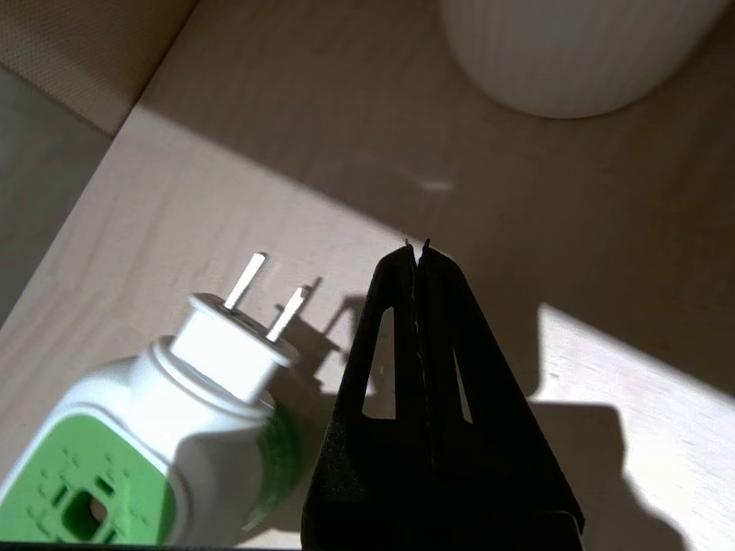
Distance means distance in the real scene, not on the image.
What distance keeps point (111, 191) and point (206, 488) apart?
0.520 ft

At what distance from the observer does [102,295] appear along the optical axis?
0.699 feet

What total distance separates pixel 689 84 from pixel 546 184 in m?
0.06

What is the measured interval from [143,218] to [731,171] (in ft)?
0.74

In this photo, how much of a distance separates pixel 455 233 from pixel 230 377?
4.21 inches

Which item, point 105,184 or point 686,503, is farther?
point 105,184

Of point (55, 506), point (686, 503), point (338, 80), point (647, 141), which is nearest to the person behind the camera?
point (55, 506)

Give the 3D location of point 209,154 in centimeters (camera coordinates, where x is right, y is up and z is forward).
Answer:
(-6.7, 5.1, 21.7)

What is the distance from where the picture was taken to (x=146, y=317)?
20.7 centimetres

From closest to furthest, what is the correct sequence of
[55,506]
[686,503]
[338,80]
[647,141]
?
[55,506] < [686,503] < [647,141] < [338,80]

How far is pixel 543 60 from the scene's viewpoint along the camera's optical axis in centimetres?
16.2

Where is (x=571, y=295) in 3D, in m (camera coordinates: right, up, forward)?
(0.072, -0.007, 0.179)

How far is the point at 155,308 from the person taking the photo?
20.7cm

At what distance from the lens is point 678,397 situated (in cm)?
16.7

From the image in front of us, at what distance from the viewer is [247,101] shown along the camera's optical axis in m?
0.22

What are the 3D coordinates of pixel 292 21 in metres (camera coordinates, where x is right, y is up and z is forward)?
(-0.033, 0.110, 0.223)

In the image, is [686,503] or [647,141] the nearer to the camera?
[686,503]

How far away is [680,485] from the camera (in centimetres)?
16.2

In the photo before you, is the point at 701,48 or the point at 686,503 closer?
the point at 686,503

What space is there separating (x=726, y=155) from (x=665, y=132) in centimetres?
2.2

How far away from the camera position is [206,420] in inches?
4.34

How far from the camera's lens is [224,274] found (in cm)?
20.5

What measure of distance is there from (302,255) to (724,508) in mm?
167
